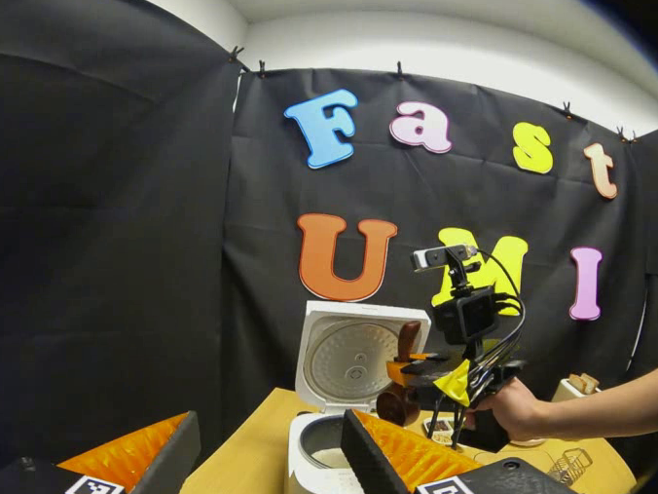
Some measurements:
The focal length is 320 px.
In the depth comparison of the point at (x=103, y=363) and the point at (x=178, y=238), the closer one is the point at (x=103, y=363).
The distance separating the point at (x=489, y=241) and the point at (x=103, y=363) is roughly 1170 millimeters.
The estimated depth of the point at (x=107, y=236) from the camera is 576 millimeters.
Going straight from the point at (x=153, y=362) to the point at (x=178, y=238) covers 400 millimeters.
